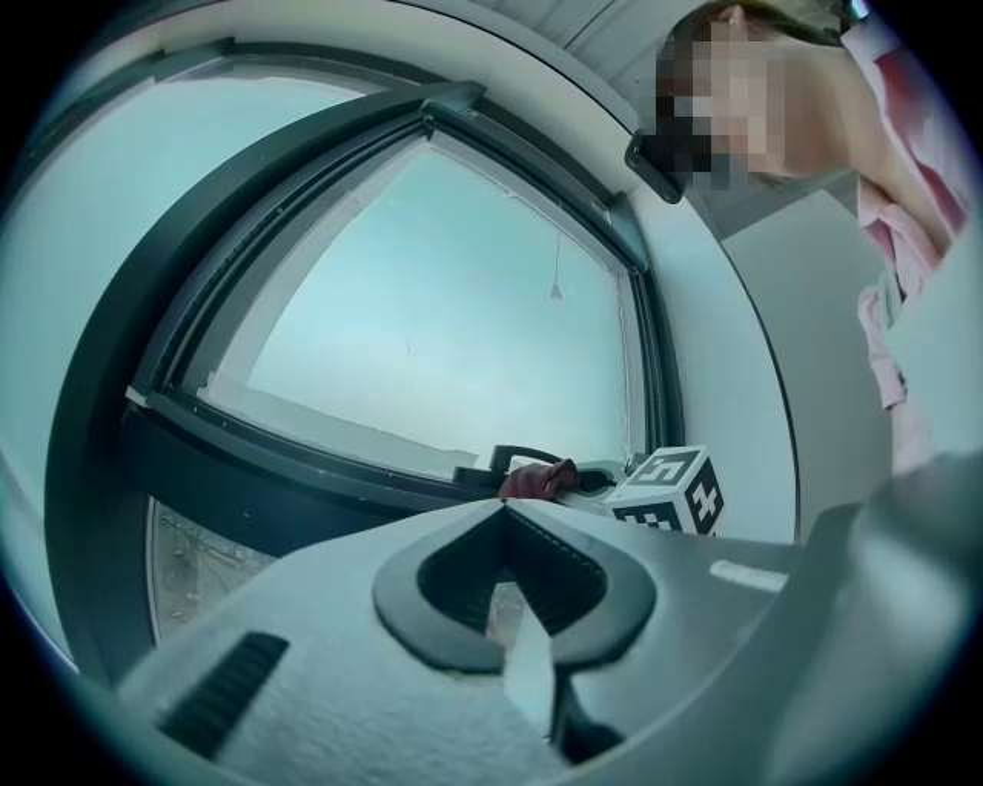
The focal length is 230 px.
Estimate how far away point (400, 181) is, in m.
0.366
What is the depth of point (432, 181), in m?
0.409
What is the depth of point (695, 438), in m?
0.463
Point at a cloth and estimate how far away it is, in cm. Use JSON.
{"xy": [535, 479], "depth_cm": 25.2}
